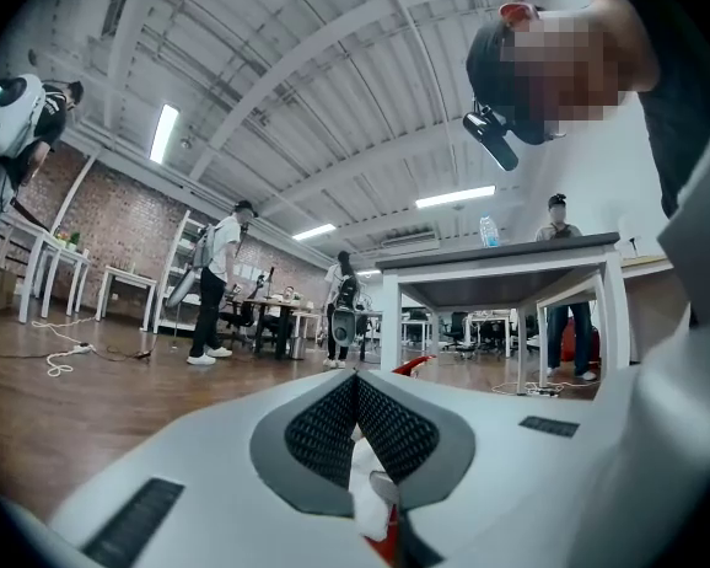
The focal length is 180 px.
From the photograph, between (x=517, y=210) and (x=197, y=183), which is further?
(x=517, y=210)

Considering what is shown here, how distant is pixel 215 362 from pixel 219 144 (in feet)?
9.023

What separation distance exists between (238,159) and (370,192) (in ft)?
8.057

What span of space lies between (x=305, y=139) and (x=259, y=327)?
2816mm

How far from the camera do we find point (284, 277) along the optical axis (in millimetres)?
4798

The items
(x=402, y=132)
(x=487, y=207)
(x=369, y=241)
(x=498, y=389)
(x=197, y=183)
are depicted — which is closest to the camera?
(x=498, y=389)

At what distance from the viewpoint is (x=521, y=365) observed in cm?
101.4

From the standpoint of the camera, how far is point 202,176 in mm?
2734

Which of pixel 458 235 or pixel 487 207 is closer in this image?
pixel 487 207

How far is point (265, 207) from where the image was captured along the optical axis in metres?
3.561

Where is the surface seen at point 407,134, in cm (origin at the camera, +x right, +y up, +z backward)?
(70.1, 201.2, -201.7)

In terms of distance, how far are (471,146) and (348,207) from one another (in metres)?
2.589

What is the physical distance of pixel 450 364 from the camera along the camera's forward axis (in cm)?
240.9

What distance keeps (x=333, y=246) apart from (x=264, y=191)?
99.92 inches

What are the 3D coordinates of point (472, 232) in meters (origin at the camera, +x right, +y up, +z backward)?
(3.135, 1.346, -4.337)

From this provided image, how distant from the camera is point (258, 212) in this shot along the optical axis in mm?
3705

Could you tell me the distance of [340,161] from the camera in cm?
260.0

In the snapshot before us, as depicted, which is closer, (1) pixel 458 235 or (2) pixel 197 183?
(2) pixel 197 183

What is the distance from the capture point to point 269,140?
86.01 inches

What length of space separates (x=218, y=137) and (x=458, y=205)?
3782 millimetres

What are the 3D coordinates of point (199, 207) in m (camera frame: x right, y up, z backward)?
(-3.094, 1.493, -2.875)

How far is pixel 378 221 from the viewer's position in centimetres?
407.1

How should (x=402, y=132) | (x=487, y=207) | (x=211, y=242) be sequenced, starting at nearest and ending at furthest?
(x=211, y=242) → (x=402, y=132) → (x=487, y=207)
